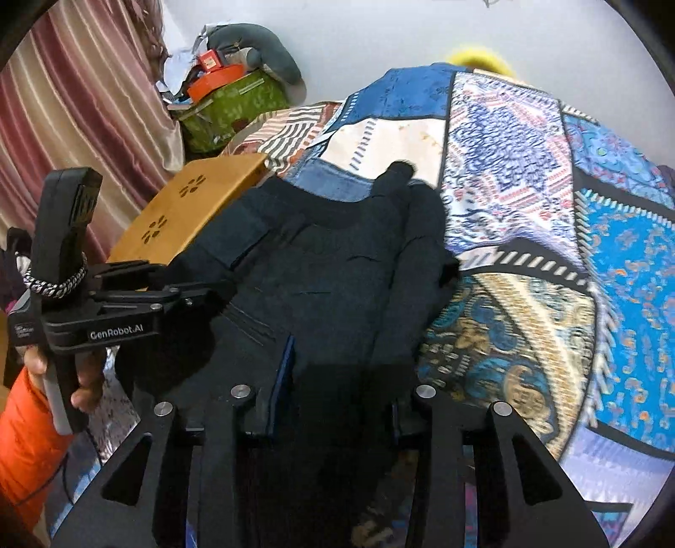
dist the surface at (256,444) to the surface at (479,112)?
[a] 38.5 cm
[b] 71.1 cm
[a]
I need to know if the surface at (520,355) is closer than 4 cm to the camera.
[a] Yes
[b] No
[b]
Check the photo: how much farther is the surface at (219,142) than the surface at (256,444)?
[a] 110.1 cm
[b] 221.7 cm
[a]
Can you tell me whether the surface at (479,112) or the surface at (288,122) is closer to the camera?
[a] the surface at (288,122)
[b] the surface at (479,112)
[b]
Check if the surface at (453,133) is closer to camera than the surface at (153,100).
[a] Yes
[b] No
[a]
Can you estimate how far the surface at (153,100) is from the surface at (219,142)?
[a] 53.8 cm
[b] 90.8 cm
[a]
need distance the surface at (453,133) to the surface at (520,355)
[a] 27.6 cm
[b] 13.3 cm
[a]
